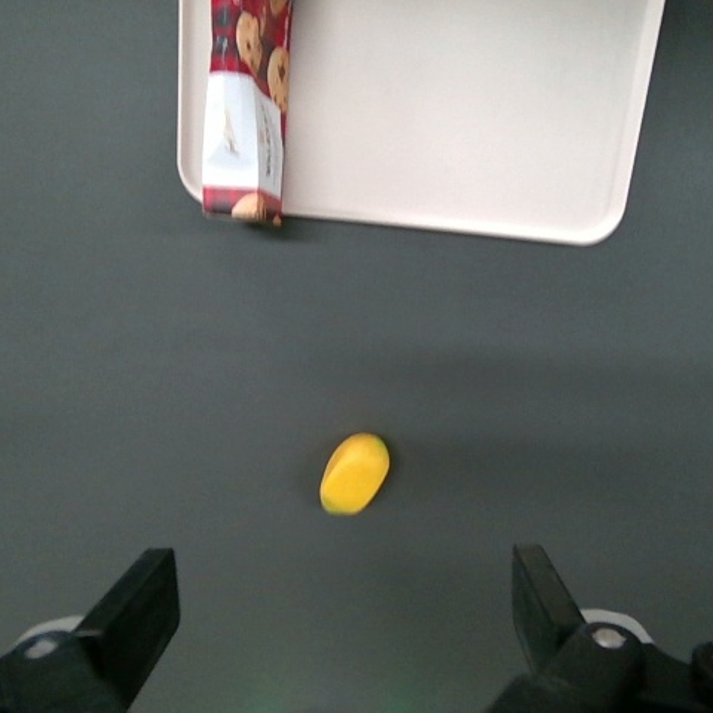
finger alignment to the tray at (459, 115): right by 3 inches; up by 8 inches
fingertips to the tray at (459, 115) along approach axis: 14 inches
